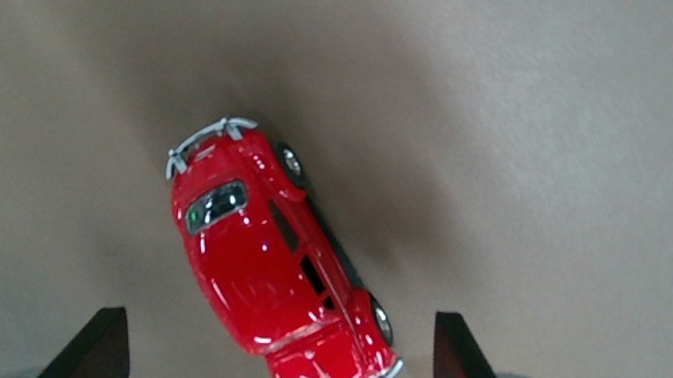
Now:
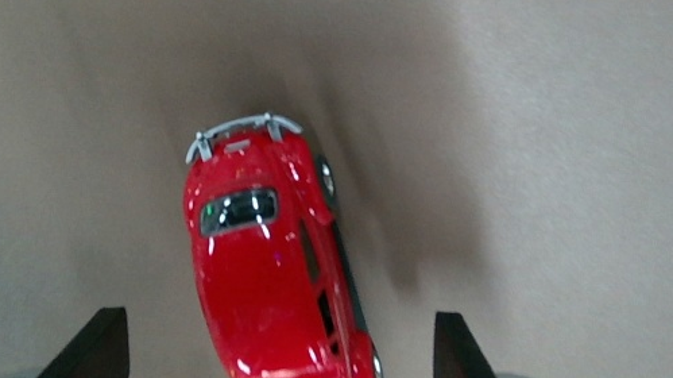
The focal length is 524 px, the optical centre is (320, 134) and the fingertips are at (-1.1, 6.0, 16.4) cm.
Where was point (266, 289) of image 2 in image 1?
[257, 268]
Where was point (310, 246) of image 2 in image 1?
[285, 221]
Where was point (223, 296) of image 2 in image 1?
[220, 281]
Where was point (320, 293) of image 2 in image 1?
[302, 259]
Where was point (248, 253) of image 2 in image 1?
[235, 239]
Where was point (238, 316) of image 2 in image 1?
[238, 296]
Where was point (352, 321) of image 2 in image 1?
[345, 280]
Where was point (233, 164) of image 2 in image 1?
[205, 168]
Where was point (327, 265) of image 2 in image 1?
[305, 234]
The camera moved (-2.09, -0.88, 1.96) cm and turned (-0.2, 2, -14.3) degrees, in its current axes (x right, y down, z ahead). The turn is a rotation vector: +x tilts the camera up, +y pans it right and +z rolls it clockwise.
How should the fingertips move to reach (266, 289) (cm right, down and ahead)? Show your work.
In image 1: (257, 268)
Lens distortion: small
Without the rotation = (257, 268) rotated by (0.2, -2, 14.3) degrees = (207, 245)
Disparity in x = 207 − 266 = -59 px
Pixels from centre = 207 − 320 = -113 px
Depth = (focal length × move right − pixels from centre × move ahead) ÷ disparity = (524 × (-2.09) − (-113) × 1.96) ÷ (-59) = (-1095.16 − (-221.48)) ÷ (-59) = -873.68 ÷ (-59) = 14.8 cm
Right of the camera = (x − centre x) × depth ÷ focal length = (266 − 320) × 14.8 ÷ 524 = -1.5 cm
Down from the camera = (y − centre y) × depth ÷ focal length = (289 − 134) × 14.8 ÷ 524 = 4.4 cm
From the fingertips = (right, down, depth) − fingertips = (-1.5, 4.4, 14.8) − (-1.1, 6.0, 16.4) = (-0.4, -1.6, -1.6) cm
Between the fingers? maybe
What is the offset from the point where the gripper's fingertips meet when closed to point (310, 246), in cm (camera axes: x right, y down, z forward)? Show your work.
In image 1: (285, 221)
Lens distortion: small
Without the rotation = (285, 221) rotated by (0.2, -2, 14.3) degrees = (247, 206)
Disparity in x = 247 − 310 = -63 px
Pixels from centre = 247 − 320 = -73 px
Depth = (focal length × move right − pixels from centre × move ahead) ÷ disparity = (524 × (-2.09) − (-73) × 1.96) ÷ (-63) = (-1095.16 − (-143.08)) ÷ (-63) = -952.08 ÷ (-63) = 15.1 cm
Right of the camera = (x − centre x) × depth ÷ focal length = (310 − 320) × 15.1 ÷ 524 = -0.3 cm
Down from the camera = (y − centre y) × depth ÷ focal length = (246 − 134) × 15.1 ÷ 524 = 3.2 cm
From the fingertips = (right, down, depth) − fingertips = (-0.3, 3.2, 15.1) − (-1.1, 6.0, 16.4) = (0.8, -2.8, -1.3) cm
Between the fingers? no
